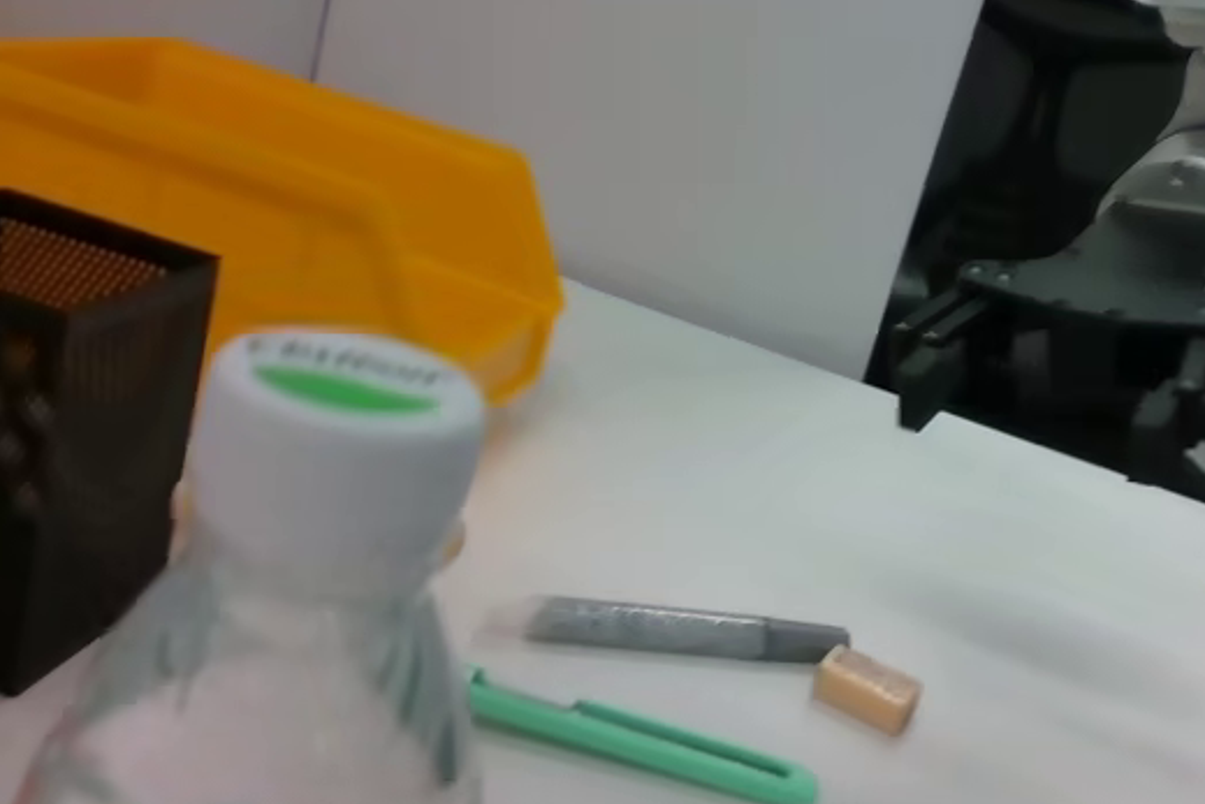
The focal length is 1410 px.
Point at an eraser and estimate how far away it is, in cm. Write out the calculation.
Position in the image: (870, 686)
Opposite edges: (818, 666), (911, 712)
Span in pixels = sqrt((911 - 818)**2 + (712 - 666)**2) = 104 px
Physical span ~ 3.3 cm
Depth = focal length * physical span / span in pixels = 1410 * 3.3 / 104 = 44.7 cm
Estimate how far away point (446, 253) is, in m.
0.616
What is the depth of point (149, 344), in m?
0.377
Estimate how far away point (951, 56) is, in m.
0.830
